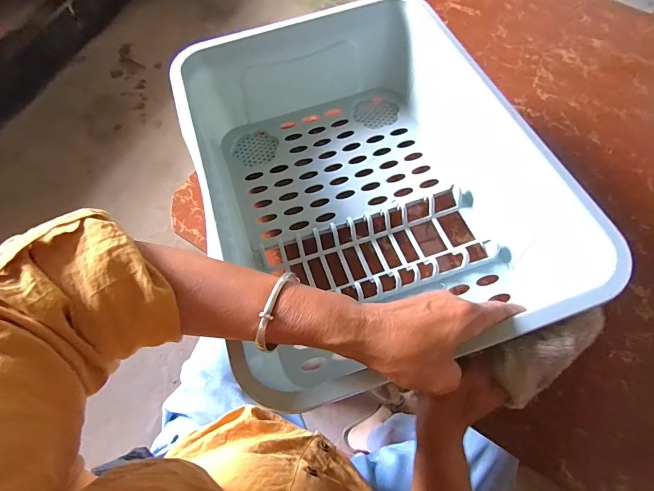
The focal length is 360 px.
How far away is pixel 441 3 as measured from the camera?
26.93 inches

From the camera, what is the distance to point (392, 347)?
0.735ft

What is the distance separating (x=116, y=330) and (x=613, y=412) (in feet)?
1.610

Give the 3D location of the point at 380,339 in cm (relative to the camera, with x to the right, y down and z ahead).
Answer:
(3.3, 5.9, 22.5)

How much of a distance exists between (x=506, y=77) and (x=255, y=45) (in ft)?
1.327

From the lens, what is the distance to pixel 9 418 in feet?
0.502

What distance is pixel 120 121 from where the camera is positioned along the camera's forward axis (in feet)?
4.562

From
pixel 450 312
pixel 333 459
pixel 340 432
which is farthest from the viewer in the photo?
pixel 340 432

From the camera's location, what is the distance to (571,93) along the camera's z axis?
0.595 m

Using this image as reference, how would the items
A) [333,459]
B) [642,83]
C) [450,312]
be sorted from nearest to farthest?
[450,312] < [333,459] < [642,83]

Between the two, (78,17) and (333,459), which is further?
(78,17)

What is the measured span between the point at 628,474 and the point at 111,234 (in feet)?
1.707

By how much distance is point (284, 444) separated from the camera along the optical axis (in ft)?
1.233

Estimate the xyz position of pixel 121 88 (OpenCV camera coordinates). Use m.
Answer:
(-0.821, -0.622, 1.445)

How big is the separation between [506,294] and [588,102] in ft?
1.296

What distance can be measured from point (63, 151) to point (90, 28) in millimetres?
636

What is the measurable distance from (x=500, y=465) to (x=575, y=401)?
180mm

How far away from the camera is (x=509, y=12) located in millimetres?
675

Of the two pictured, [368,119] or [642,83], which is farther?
[642,83]

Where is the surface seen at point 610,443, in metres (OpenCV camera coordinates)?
(0.295, 0.208, 0.379)

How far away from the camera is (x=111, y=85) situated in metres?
1.445

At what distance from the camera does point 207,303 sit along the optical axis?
0.220 meters

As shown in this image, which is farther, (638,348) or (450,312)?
(638,348)
